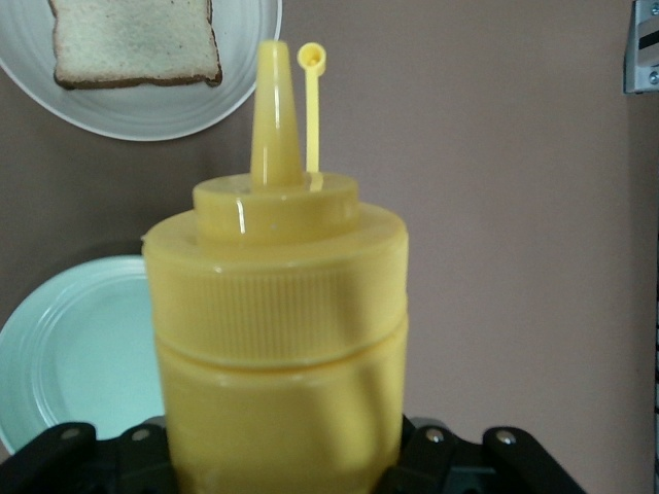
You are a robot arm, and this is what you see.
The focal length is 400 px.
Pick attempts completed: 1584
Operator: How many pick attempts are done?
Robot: 1584 pick attempts have been completed.
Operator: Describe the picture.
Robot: A black gripper holds a yellow squeeze bottle above a brownish-grey surface, with a slice of bread on a white plate and a mint green plate behind it.
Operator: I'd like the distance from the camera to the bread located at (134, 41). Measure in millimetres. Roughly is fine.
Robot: The camera sees the bread located at (134, 41) at a depth of 277 mm.
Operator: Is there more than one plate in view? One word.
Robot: Yes
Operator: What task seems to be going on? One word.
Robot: Gripping
